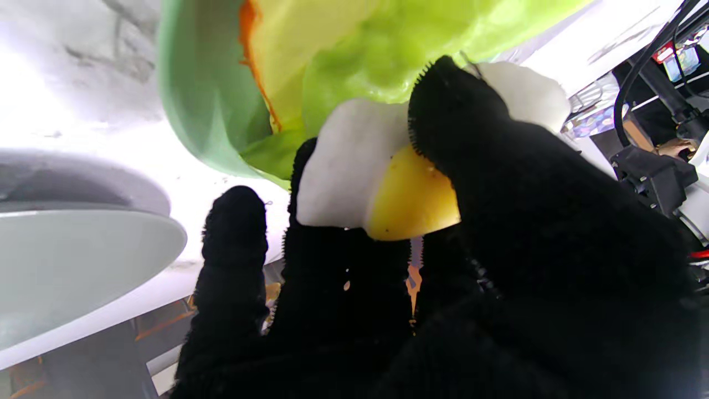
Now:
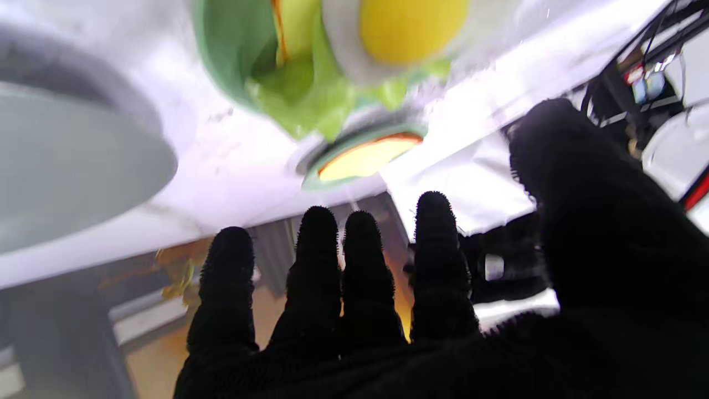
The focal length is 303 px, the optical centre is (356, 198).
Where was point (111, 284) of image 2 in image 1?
[147, 334]
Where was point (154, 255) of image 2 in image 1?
[184, 302]
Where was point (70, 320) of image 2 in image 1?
[111, 374]
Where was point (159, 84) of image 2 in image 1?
[155, 165]
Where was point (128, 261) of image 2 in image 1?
[160, 311]
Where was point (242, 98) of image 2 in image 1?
[239, 169]
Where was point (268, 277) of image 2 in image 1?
hidden
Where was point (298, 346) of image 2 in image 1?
on the gripper
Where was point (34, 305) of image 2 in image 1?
[76, 363]
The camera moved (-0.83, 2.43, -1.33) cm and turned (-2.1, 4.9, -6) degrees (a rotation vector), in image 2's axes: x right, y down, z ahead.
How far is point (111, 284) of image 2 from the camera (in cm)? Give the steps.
In image 1: (147, 334)
Lens distortion: small
Without the rotation = (147, 334) rotated by (2.1, -4.9, 6) degrees = (96, 305)
Shift in y = 305 - 284 = 21 px
Pixels from centre = 305 - 198 = 107 px
Depth = (focal length × move down - pixels from centre × move ahead) / shift = (303 × 2.43 - 107 × (-1.33)) / 21 = (736.29 - (-142.31)) / 21 = 878.6 / 21 = 41.8 cm
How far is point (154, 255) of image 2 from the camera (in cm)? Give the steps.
In image 1: (184, 302)
Lens distortion: small
Without the rotation = (184, 302) rotated by (2.1, -4.9, 6) degrees = (140, 275)
Shift in y = 275 - 255 = 20 px
Pixels from centre = 275 - 198 = 77 px
Depth = (focal length × move down - pixels from centre × move ahead) / shift = (303 × 2.43 - 77 × (-1.33)) / 20 = (736.29 - (-102.41)) / 20 = 838.7 / 20 = 41.9 cm
